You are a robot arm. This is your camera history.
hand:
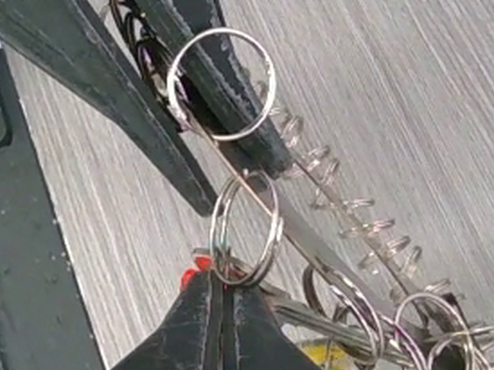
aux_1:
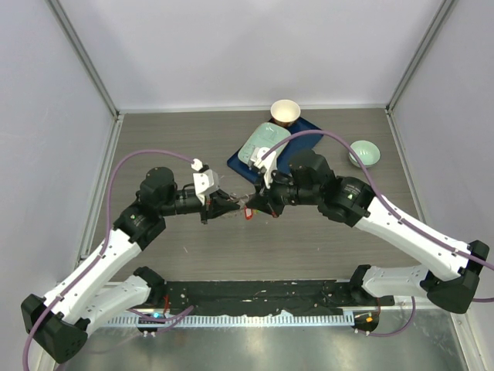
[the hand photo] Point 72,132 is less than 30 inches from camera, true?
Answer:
Yep
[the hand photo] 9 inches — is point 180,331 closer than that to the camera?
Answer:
Yep
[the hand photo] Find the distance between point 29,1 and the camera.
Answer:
4.9 inches
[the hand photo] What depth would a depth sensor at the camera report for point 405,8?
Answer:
17.5 inches
